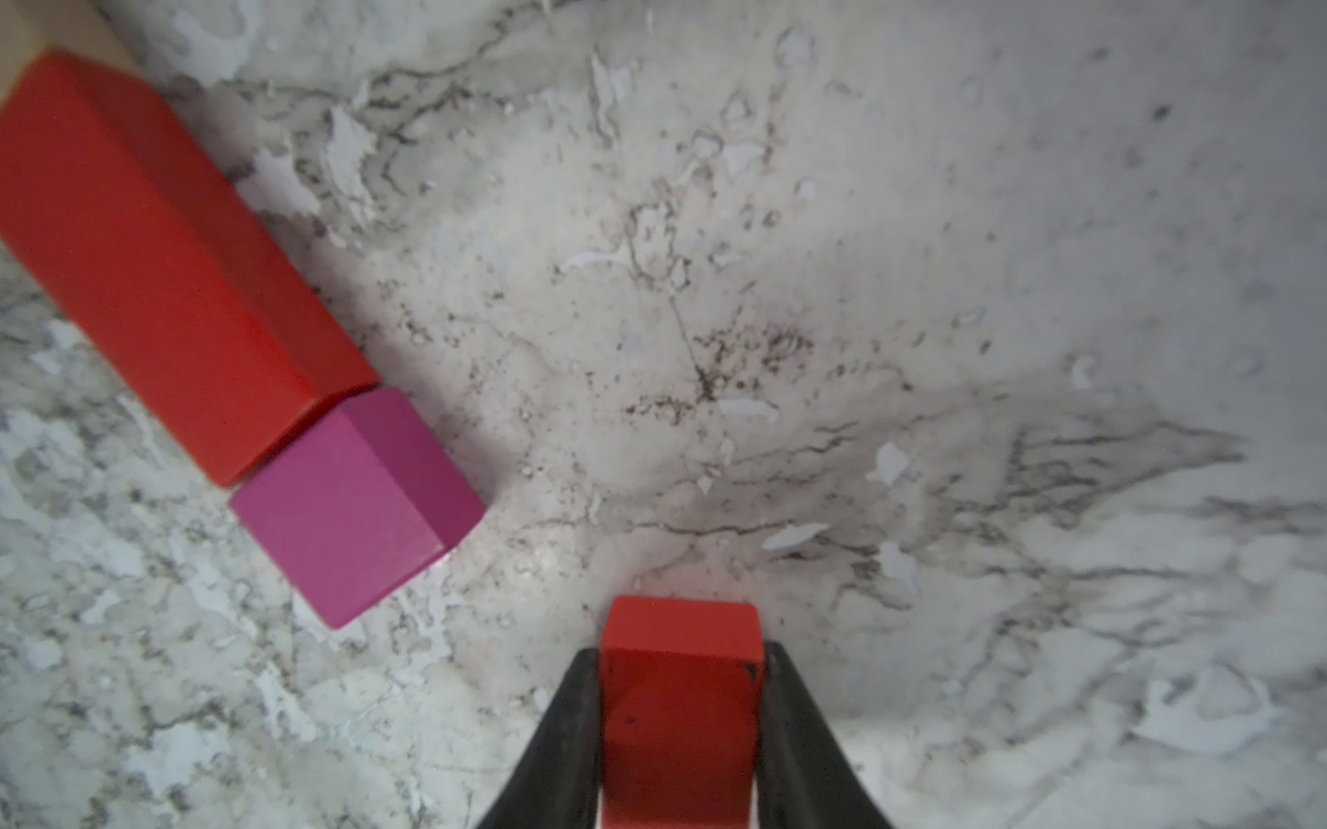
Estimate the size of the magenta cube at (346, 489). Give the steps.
Real size ≈ 2.9 cm
Opposite edges: (304, 433), (412, 577)
Size in pixels = √((412 − 304)² + (577 − 433)²) = 180 px
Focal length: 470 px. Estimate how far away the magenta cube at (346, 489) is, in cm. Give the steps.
Distance from the camera = focal length × real size ÷ size in pixels = 470 × 2.9 ÷ 180 = 7.6 cm
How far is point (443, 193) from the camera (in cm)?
8.1
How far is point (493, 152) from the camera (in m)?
0.079
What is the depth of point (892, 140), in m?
0.075
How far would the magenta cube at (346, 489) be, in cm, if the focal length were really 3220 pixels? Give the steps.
Distance from the camera = focal length × real size ÷ size in pixels = 3220 × 2.9 ÷ 180 = 51.9 cm
